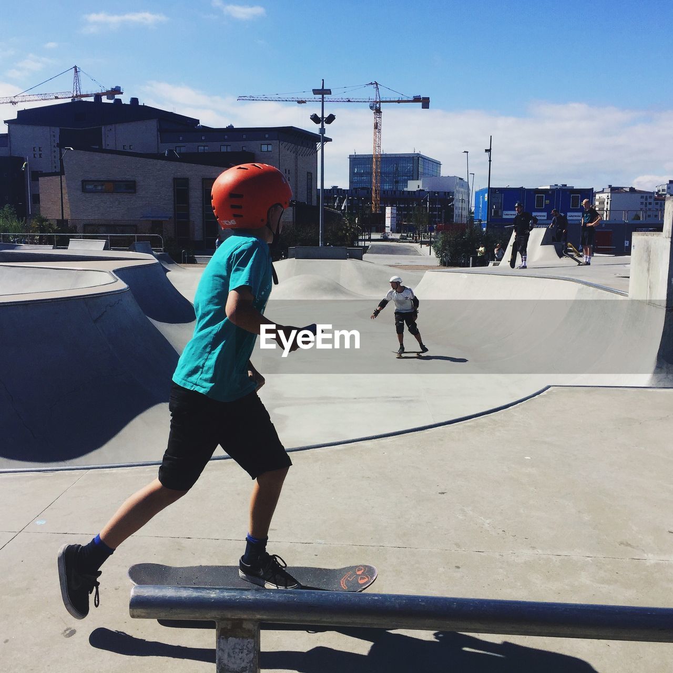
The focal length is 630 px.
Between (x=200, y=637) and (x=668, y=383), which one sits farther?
(x=668, y=383)

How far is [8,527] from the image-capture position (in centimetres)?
323

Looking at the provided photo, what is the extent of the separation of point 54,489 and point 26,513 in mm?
353

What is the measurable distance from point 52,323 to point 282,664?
21.6 ft

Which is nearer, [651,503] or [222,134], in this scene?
[651,503]

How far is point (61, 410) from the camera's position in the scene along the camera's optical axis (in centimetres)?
711

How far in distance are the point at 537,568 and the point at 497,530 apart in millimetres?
382

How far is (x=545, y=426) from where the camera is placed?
503 cm

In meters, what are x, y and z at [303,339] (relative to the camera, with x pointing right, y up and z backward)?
(-0.13, -0.01, -2.43)

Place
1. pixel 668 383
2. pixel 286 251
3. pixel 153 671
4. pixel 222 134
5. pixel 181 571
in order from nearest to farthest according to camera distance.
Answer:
pixel 153 671
pixel 181 571
pixel 668 383
pixel 286 251
pixel 222 134

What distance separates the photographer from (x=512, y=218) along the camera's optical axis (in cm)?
6775

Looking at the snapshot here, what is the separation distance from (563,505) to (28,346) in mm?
6211

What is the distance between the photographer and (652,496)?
12.1ft

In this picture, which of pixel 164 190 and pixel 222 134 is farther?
pixel 222 134

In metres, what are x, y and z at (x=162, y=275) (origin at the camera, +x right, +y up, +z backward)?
(-4.90, 1.73, -17.77)

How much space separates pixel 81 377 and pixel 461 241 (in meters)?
37.8

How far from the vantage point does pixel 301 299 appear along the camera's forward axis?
22.0 m

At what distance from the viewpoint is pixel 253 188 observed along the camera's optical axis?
253 cm

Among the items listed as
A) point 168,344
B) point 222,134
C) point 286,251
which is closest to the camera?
point 168,344

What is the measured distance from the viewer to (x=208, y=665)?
7.32 feet

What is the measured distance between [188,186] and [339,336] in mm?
47315

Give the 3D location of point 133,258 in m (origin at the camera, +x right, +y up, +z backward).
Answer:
(-6.75, 2.58, -20.94)

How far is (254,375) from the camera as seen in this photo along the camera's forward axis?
256cm
